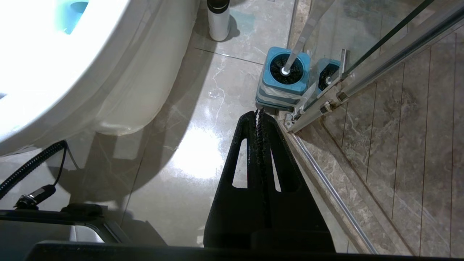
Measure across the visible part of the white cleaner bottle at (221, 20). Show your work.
Actual size ≈ 5.8 cm
Edges: (208, 20), (229, 20)
Size in pixels = 229 − 208 = 21 px
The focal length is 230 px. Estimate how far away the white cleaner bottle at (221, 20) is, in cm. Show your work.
Distance = focal length × actual size / size in pixels = 230 × 5.8 / 21 = 63.5 cm
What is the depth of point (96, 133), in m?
0.659
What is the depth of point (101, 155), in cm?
64.8
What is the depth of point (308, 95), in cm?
51.5
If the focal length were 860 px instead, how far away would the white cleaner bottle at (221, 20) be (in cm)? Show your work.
Distance = focal length × actual size / size in pixels = 860 × 5.8 / 21 = 237.5 cm
